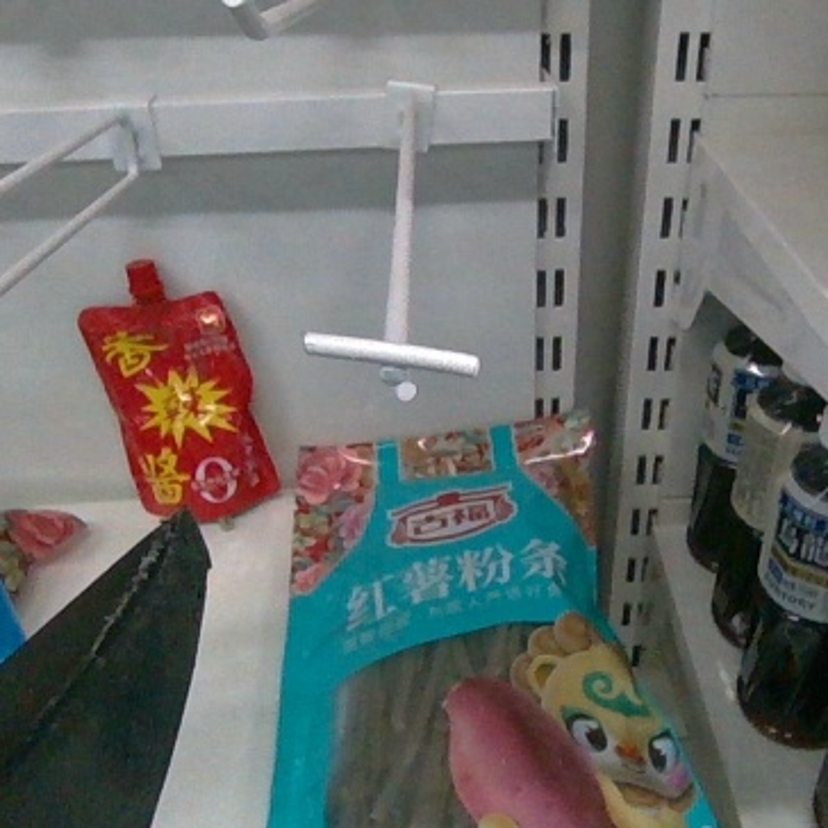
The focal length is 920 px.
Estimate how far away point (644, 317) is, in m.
0.61
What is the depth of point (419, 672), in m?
0.45
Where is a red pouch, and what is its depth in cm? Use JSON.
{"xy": [167, 355], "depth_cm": 56.9}
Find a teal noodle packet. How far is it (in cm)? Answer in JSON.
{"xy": [469, 726], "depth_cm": 41.5}
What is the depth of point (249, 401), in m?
0.59
